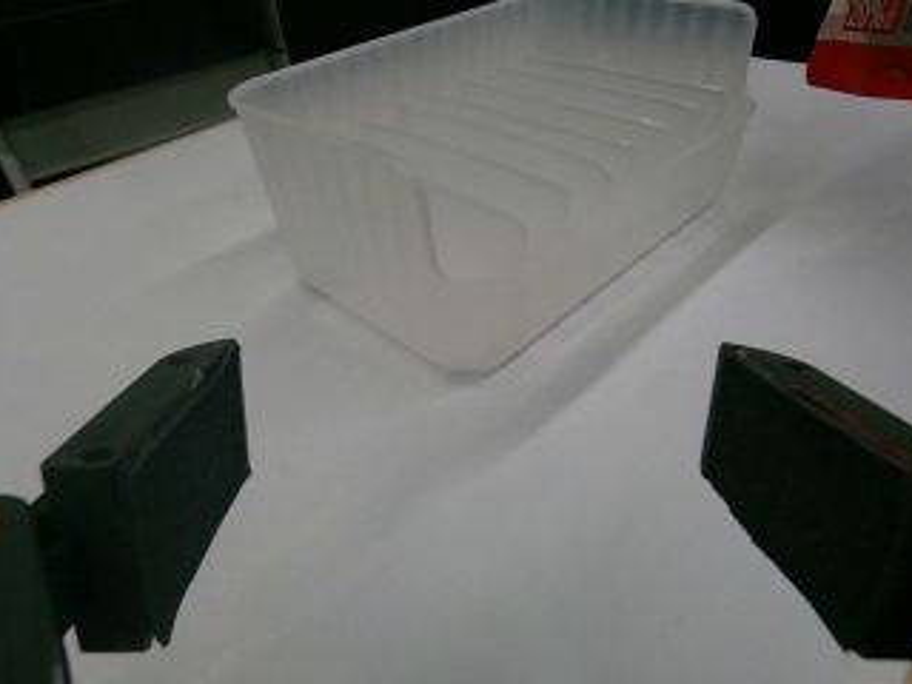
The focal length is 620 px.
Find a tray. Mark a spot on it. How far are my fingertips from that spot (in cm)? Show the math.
Where the fingertips would meet: at (469, 383), depth ≈ 11.4 cm
Tray: at (497, 183), depth ≈ 26.6 cm
Forward = object depth - fingertip depth = 26.6 - 11.4 = 15.2 cm
Right of the fingertips ≈ 2.5 cm
Down from the fingertips ≈ -7.6 cm
Straight-line distance = √(forward² + right² + down²) = √(15.2² + 2.5² + (-7.6)²) = 17.2 cm
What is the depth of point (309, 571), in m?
0.19
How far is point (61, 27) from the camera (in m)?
1.45
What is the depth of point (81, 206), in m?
0.40
